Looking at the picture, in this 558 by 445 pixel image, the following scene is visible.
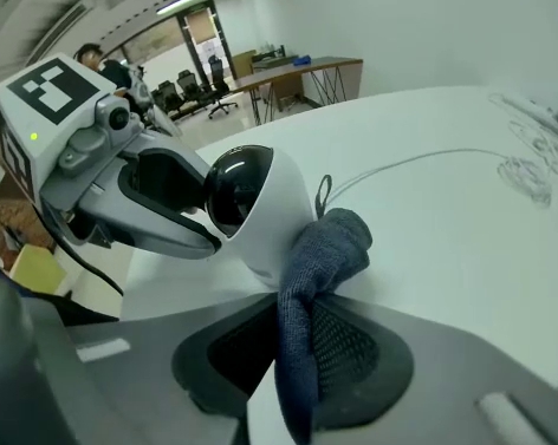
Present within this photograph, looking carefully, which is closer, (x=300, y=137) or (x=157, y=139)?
(x=157, y=139)

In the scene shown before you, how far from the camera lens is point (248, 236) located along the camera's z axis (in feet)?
0.363

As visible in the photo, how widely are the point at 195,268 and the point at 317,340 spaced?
16.0 cm

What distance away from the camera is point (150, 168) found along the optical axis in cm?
13.5

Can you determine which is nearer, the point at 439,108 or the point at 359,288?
the point at 359,288

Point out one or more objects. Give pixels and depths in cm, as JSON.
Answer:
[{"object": "dark blue cloth", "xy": [315, 264], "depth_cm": 9.8}]

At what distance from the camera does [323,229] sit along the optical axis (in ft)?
0.350

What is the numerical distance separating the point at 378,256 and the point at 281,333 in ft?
0.363

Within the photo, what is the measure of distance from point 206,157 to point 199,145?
238.7 cm

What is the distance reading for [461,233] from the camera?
5.05 inches

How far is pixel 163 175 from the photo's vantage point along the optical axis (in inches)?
5.73

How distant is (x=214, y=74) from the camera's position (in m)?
2.677

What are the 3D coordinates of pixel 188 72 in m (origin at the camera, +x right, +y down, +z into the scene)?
(-2.154, -3.306, 3.078)

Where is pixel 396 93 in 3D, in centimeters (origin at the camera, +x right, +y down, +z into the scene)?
(31.5, -35.1, 35.2)

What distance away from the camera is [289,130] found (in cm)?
34.4

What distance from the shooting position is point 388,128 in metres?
0.263

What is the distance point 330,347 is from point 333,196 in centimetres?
16.5

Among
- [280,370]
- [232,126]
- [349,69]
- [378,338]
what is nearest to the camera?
[378,338]
